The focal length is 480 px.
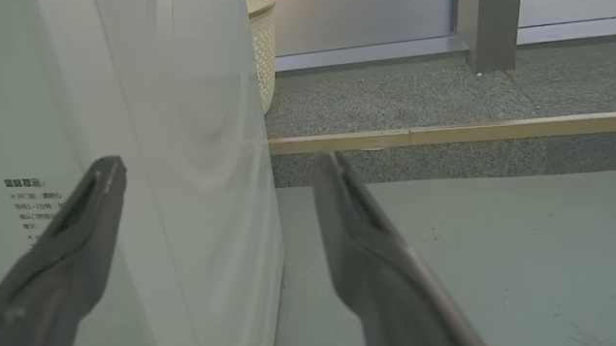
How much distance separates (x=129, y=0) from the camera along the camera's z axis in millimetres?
258

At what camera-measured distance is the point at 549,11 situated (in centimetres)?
122.1

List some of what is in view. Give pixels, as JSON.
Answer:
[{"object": "pale woven bin", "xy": [263, 46]}]

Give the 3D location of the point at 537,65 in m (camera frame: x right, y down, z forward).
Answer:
(0.522, -0.251, 1.173)

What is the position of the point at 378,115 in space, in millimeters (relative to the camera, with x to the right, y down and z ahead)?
(147, -124, 1051)

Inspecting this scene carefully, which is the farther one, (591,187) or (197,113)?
(591,187)

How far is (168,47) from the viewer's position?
1.058 feet

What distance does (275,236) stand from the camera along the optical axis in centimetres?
79.7

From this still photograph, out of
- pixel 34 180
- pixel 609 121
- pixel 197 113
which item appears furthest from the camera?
pixel 609 121

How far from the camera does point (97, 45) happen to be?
0.22m

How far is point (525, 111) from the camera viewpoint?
1008 millimetres

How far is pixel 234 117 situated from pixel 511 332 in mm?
505

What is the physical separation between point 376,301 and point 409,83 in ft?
3.67

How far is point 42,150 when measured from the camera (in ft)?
0.71

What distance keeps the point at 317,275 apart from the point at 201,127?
20.03 inches

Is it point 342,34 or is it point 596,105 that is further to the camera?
point 342,34

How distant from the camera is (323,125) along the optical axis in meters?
1.05

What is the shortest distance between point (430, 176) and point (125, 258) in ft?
2.85
